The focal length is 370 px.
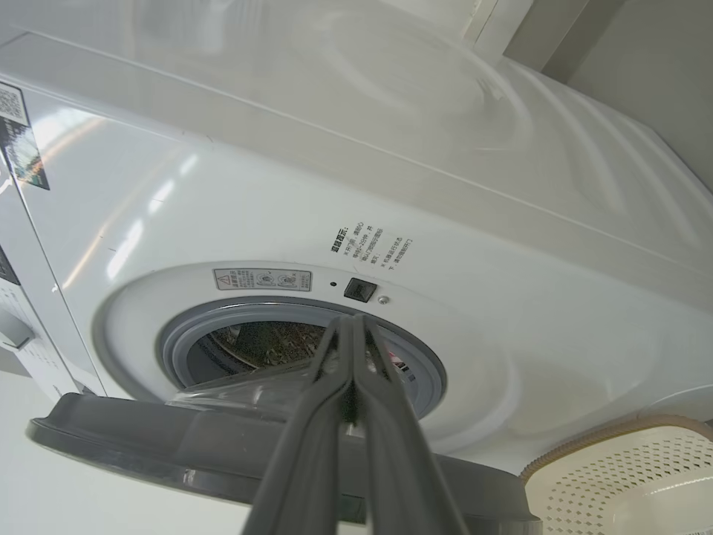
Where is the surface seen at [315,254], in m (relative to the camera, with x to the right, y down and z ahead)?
(-0.028, -0.008, 0.241)

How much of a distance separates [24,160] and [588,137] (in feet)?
1.452

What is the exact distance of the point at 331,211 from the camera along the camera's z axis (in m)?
0.213

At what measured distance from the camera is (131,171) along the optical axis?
7.77 inches

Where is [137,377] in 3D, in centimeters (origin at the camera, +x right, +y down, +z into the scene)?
(-25.5, 12.9, 41.2)

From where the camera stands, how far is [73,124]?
0.575 feet

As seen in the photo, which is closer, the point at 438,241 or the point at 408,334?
the point at 438,241

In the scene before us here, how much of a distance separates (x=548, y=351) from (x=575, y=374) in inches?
2.07

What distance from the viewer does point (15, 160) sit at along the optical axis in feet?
0.635

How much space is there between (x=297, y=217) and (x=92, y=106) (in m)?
0.115

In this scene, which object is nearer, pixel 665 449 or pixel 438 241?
pixel 438 241

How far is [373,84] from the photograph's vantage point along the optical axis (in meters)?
0.262

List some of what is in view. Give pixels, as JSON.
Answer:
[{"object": "grey ring", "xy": [175, 339]}]

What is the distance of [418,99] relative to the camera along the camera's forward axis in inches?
10.75

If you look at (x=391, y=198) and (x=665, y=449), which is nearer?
(x=391, y=198)

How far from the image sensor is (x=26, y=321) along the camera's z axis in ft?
1.086

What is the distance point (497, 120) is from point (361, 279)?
6.95 inches

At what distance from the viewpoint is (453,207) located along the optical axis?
0.699 feet
